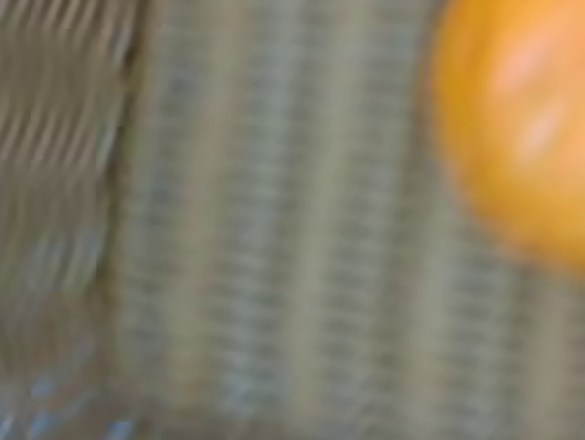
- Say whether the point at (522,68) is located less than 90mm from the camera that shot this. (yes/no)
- No
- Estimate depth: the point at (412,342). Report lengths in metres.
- 0.249m
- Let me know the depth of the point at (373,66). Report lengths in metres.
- 0.256m
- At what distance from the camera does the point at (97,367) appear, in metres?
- 0.251m
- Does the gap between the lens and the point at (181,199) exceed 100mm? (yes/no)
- Yes
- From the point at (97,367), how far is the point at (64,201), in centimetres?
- 3.6cm
